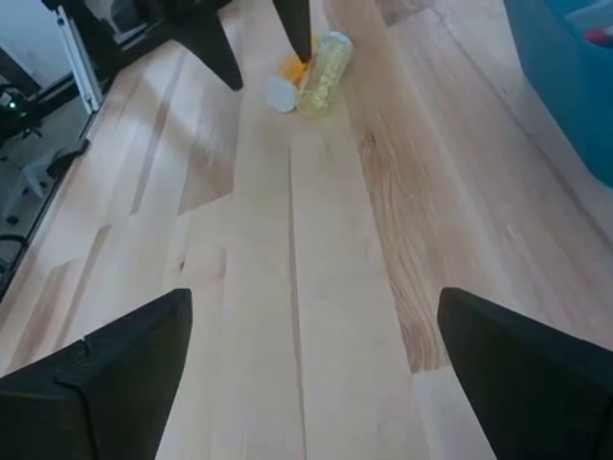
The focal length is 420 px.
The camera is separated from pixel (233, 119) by 34 cm.
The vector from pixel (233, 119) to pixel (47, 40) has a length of 354 cm.
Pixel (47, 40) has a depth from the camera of 300 cm.
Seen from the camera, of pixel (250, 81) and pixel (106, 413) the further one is pixel (250, 81).
